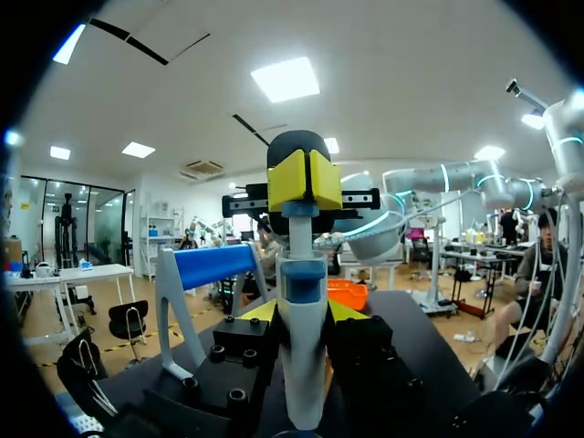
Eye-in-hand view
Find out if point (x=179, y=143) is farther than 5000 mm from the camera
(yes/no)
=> No
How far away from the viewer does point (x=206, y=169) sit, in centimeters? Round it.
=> 408 cm
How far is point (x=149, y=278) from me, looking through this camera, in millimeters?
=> 3295 mm
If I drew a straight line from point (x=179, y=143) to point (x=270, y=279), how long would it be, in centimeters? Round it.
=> 281 cm
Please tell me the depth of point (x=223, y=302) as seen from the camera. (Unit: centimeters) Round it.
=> 233 cm
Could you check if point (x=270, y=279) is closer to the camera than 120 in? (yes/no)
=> Yes
